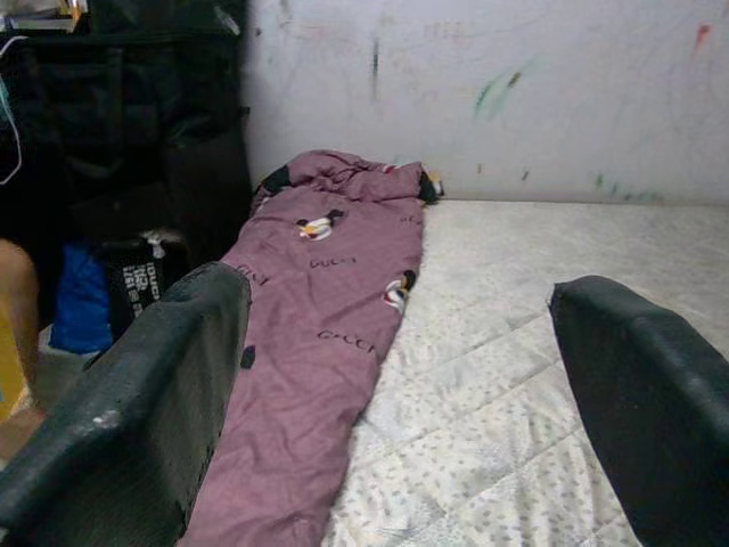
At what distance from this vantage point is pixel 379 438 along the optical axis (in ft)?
1.912

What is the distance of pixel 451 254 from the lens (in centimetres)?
99.3

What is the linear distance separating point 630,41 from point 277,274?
941mm

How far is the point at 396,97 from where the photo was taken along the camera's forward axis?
120.5cm

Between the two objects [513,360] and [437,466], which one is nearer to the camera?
[437,466]

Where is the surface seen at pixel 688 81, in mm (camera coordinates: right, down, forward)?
(734, -427, 1054)

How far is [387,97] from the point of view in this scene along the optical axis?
3.968 feet

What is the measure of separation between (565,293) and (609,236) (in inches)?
41.58

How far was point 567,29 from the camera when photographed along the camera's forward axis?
1.058 meters

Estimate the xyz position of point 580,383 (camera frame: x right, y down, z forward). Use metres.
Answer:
(0.043, 0.023, 0.092)

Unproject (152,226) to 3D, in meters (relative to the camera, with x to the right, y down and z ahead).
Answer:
(-0.516, -0.103, 1.113)

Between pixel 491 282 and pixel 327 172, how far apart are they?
1.872 feet

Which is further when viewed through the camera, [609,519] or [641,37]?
[641,37]

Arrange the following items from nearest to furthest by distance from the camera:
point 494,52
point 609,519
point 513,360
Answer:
point 609,519
point 513,360
point 494,52

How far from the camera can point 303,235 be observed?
3.366 ft

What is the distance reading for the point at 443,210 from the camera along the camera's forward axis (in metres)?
1.208

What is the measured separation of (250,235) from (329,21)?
0.579 meters

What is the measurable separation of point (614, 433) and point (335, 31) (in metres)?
1.257

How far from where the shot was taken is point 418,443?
571 mm

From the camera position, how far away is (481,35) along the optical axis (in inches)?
43.35

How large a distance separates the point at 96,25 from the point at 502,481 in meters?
1.394

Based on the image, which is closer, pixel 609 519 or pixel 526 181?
pixel 609 519

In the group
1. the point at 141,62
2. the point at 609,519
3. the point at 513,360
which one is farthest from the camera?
the point at 141,62
